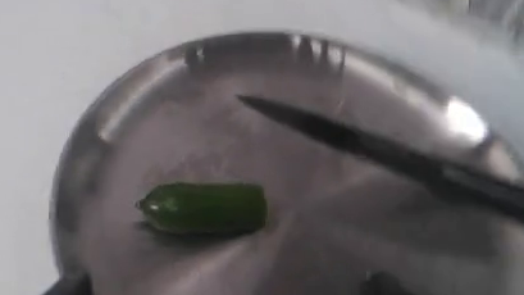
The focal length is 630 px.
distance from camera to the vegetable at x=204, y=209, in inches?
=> Depth: 12.0 in.
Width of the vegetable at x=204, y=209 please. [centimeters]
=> Approximately 2.5 cm.
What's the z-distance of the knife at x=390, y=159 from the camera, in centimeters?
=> The depth is 35.7 cm.
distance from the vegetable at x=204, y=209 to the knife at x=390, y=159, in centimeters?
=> About 11.8 cm, straight-line.
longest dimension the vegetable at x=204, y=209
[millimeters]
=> I'd guess 64 mm.
